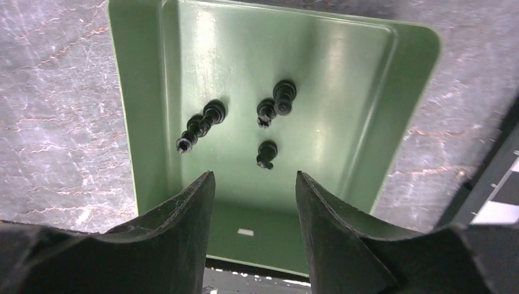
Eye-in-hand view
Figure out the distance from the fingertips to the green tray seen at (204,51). 116mm
